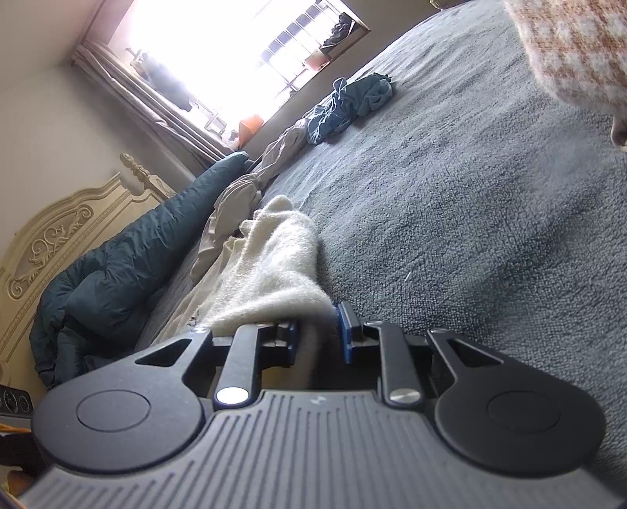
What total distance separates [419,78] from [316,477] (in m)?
0.407

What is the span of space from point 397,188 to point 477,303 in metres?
0.117

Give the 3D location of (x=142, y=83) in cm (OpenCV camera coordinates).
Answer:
(-148.7, -136.6, 182.8)

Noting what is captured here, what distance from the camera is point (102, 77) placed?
1705 millimetres

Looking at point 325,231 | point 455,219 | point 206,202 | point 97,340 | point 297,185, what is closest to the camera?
point 455,219

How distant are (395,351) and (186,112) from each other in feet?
8.545

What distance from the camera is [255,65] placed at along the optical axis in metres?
2.330

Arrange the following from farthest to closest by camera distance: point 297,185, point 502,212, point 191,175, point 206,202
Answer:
point 191,175
point 206,202
point 297,185
point 502,212

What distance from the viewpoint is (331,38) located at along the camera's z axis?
1.754 m

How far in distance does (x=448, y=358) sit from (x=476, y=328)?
2.6 centimetres

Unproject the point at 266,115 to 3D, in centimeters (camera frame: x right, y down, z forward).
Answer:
(-45.8, -112.9, 231.4)

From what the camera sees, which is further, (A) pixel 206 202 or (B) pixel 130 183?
(B) pixel 130 183

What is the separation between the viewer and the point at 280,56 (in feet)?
7.429

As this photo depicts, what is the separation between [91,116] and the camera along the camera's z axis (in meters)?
1.673

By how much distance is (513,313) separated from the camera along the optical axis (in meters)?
0.077

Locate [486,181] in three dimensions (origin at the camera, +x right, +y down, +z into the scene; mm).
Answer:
(82, -32, 124)

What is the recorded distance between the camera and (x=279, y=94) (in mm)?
2482

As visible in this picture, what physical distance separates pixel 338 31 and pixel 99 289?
7.203 feet

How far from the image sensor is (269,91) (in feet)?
8.164

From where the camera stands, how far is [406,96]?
31.0cm

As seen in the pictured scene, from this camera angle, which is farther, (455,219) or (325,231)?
(325,231)

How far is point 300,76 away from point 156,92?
50.96 inches

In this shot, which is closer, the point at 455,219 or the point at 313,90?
the point at 455,219
